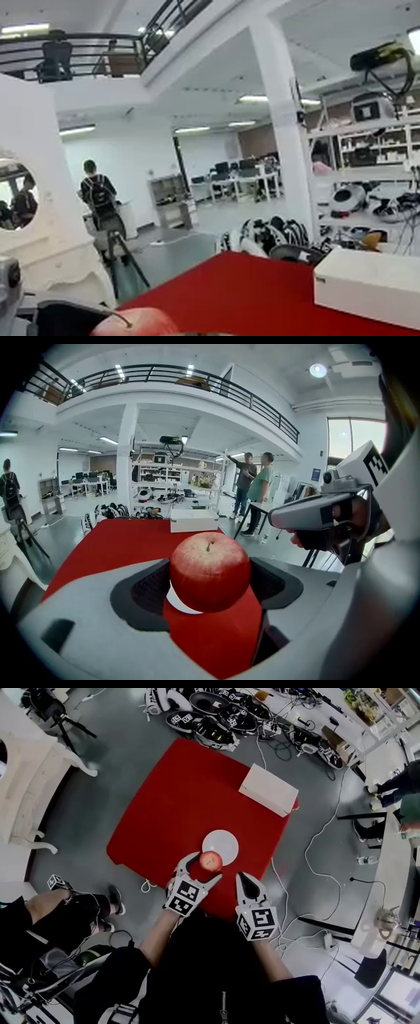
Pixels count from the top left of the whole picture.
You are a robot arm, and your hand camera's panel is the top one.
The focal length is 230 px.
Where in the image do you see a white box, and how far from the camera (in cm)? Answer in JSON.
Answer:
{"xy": [384, 290], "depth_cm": 29.6}

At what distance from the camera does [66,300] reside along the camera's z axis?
0.542ft

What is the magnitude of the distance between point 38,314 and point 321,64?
522.0 centimetres

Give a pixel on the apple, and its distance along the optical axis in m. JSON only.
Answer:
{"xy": [129, 327], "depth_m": 0.151}

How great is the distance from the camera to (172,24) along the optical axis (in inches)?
144.08

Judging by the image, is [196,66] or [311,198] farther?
[196,66]

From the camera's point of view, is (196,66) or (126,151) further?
(126,151)

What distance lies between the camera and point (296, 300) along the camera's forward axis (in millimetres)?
436

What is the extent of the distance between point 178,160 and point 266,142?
256.7 centimetres

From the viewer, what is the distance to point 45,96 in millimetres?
1886

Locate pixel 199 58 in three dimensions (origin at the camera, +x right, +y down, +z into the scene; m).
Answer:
(-0.124, -1.390, 2.960)

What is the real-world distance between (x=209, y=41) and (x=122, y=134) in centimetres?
289.2

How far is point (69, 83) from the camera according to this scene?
10.835 ft

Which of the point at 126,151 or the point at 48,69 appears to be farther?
the point at 126,151

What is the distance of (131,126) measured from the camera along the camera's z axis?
5.008 m

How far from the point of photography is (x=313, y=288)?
1.520ft

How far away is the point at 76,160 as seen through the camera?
4.337 m

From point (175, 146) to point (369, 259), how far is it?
17.239 ft

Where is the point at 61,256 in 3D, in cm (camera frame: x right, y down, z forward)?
(-102.7, 55.9, 136.9)
